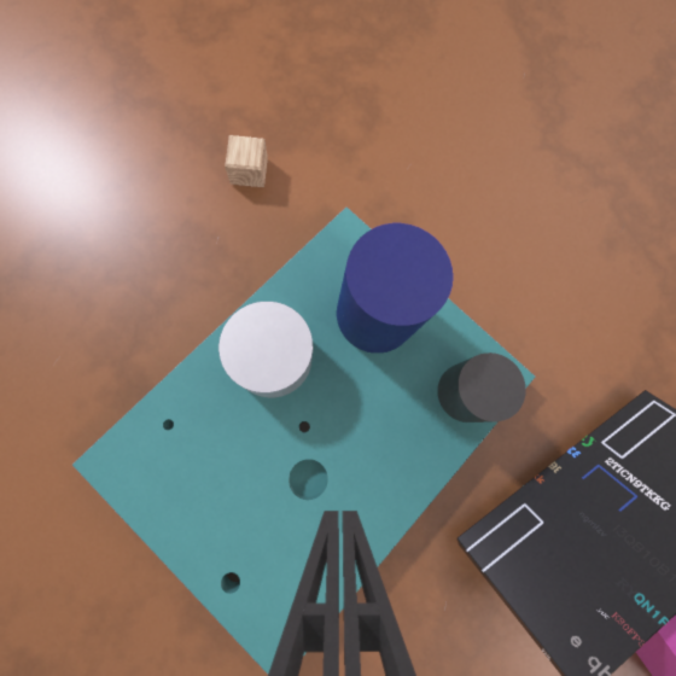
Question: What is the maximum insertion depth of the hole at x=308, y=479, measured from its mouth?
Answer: 1 centimetre.

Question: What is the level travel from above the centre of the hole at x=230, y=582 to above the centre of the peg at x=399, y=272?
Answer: 15 centimetres.

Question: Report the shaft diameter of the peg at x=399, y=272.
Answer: 4 centimetres.

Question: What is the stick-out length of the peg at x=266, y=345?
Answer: 3 centimetres.

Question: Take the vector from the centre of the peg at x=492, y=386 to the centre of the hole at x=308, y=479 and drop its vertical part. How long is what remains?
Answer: 9 centimetres.

